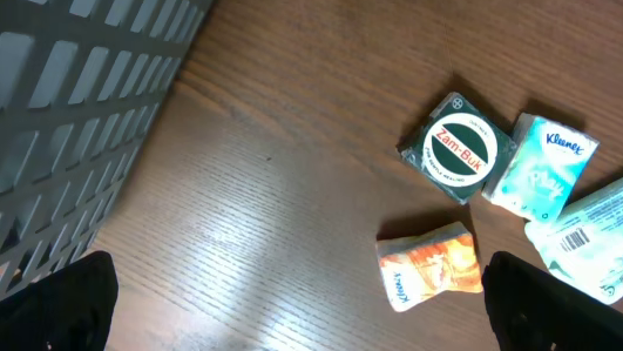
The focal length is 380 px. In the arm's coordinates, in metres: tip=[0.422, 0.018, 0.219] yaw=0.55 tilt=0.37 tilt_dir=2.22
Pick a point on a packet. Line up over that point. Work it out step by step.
Packet: at (602, 245)
Where the gripper would land: (304, 156)
Error right in the picture ≈ 0.228 m
Error up in the picture ≈ -0.061 m
Picture right, in the arm's axes = (cos(yaw), sin(yaw)) = (cos(0.55), sin(0.55)) = (0.853, 0.523)
Picture up, in the arm's axes = (-sin(yaw), cos(yaw)) = (-0.523, 0.853)
Move = error right × picture right + error up × picture up = 0.228 × (0.853, 0.523) + (-0.061) × (-0.523, 0.853) = (0.226, 0.067) m
Goal = tip + move = (0.422, 0.018) + (0.226, 0.067) = (0.648, 0.085) m
Length of the move = √(0.226² + 0.067²) = 0.236 m
Lined up already (within 0.02 m)? 0.236 ≥ 0.02, so no
